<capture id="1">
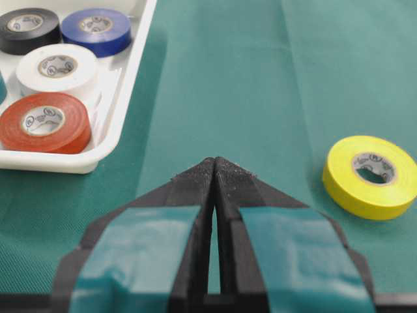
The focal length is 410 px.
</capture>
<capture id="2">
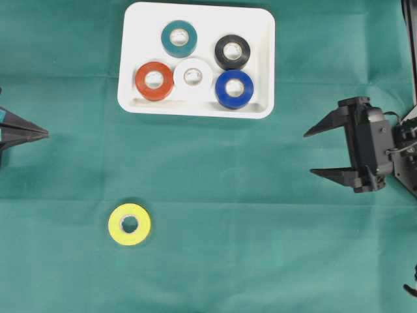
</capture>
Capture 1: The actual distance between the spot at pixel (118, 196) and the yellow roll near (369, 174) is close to 175 millimetres.
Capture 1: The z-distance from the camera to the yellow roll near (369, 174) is 291 millimetres.
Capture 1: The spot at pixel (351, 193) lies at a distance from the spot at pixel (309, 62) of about 182 millimetres.
